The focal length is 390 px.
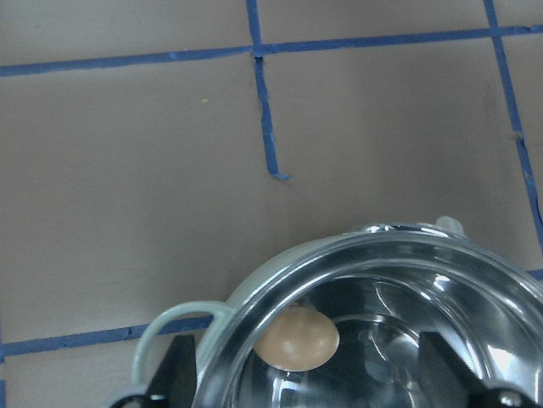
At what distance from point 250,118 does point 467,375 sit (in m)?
0.313

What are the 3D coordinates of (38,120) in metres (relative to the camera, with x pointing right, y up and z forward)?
(-0.223, 0.078, 0.369)

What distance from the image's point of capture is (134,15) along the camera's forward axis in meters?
0.390

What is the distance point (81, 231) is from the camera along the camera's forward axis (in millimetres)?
358

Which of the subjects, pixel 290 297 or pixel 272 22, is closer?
pixel 290 297

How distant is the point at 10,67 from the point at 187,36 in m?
0.170

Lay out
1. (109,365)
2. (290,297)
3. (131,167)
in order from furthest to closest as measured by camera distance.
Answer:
(131,167), (109,365), (290,297)

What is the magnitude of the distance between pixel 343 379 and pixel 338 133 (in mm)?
226

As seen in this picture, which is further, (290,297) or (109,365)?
(109,365)

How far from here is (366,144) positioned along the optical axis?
1.291ft

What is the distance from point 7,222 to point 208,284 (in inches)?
7.45

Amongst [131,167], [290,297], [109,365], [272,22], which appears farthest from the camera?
[272,22]

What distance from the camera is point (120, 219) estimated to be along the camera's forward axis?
362 mm

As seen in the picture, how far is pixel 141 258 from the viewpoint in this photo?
358mm

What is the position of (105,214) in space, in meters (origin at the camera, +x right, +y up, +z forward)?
(-0.156, -0.011, 0.362)

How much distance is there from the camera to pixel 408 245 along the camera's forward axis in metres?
0.252

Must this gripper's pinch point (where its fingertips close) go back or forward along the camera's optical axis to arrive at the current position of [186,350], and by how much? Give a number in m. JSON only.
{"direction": "back", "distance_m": 0.025}

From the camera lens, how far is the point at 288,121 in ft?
1.278

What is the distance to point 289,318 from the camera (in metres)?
0.284

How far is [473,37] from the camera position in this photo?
41.9 centimetres

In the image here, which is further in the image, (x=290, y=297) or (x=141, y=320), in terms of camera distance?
(x=141, y=320)

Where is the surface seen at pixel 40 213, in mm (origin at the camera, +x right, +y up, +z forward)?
(-214, -10, 356)

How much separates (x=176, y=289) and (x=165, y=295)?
0.011 metres

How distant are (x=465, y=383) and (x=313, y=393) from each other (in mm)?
232

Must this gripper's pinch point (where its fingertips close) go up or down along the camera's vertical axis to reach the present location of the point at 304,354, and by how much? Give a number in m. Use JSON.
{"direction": "down", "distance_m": 0.050}

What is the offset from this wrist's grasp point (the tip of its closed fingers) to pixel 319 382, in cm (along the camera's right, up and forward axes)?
(2.4, -8.8, 16.1)

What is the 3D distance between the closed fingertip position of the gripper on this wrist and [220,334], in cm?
9.2
